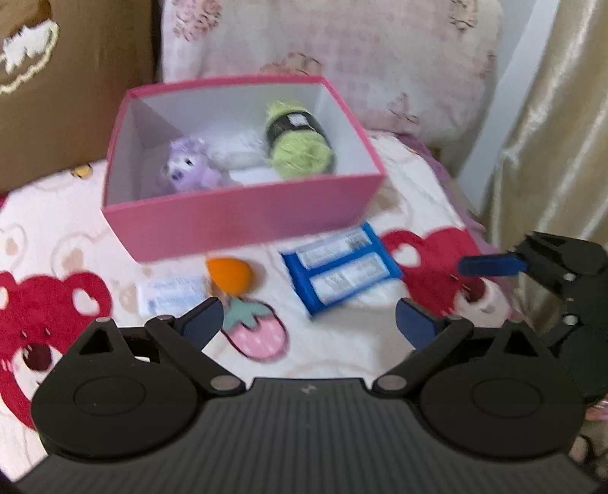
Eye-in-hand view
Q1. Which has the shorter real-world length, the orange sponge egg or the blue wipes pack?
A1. orange sponge egg

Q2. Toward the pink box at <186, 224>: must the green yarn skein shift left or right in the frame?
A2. left

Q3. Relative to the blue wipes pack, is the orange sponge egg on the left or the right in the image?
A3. left

